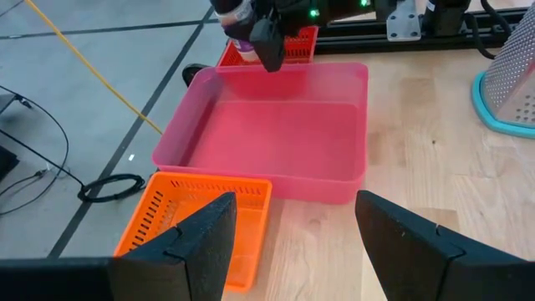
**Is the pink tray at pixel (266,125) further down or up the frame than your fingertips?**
Up

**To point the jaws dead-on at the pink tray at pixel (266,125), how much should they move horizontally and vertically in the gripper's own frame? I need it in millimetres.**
17 millimetres to the left, then 48 millimetres down

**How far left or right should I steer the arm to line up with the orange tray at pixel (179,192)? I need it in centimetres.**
12.6 centimetres to the left

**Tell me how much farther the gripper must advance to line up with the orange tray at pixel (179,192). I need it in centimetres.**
About 21.0 centimetres

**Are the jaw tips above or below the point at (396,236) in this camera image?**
Above

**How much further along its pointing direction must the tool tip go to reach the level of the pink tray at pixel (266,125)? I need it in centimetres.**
About 31.2 centimetres

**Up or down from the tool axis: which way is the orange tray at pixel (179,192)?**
Down

